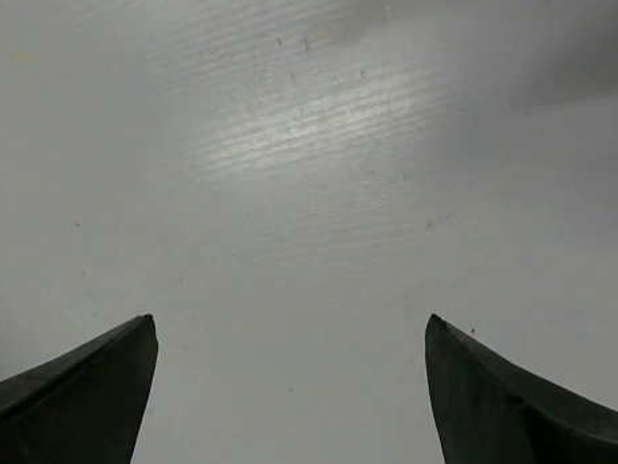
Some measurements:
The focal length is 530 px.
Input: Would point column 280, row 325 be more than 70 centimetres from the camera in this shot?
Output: no
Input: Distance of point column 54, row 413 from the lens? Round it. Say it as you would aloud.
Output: nine centimetres
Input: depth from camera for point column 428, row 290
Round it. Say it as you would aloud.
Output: twenty-five centimetres
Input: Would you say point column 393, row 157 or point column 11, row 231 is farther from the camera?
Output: point column 11, row 231
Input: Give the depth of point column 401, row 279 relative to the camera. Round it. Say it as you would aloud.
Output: twenty-five centimetres
